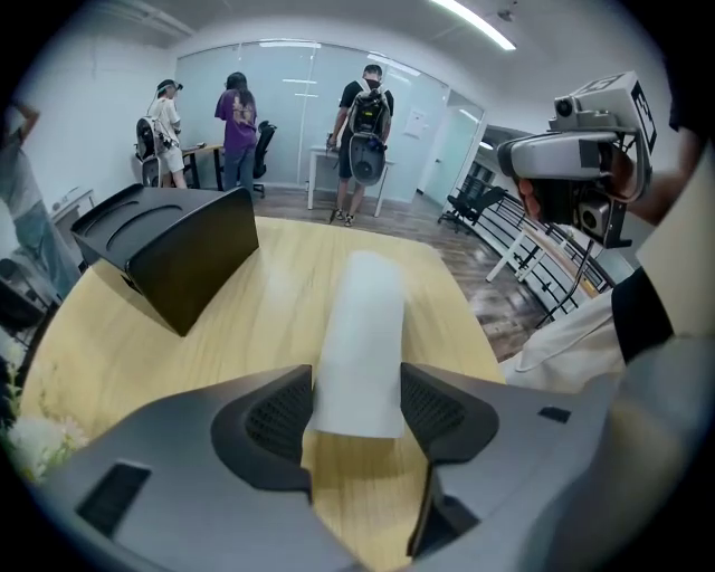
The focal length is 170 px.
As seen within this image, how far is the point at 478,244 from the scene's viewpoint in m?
2.667

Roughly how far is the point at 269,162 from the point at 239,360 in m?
3.529

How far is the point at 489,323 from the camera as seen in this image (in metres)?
1.311

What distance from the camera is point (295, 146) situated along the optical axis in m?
2.398

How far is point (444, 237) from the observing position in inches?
96.27

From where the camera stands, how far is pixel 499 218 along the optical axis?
260.3 centimetres

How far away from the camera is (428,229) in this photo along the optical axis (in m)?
2.540

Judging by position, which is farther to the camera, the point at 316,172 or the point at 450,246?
the point at 316,172

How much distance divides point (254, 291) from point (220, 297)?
0.115 feet

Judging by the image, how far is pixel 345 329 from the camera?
0.361ft

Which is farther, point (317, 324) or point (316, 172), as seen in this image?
point (316, 172)

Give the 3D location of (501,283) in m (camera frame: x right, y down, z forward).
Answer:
(1.938, 0.012, 1.883)

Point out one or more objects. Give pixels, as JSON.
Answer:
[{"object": "white glasses case", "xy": [360, 325]}, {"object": "black box", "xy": [180, 251]}]

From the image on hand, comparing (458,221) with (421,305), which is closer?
(421,305)

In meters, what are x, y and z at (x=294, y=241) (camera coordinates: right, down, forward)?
(-0.091, -0.059, 0.234)

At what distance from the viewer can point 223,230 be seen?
0.135 metres

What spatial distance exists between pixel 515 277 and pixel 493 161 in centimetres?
274.1

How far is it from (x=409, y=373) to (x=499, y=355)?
1.598 m
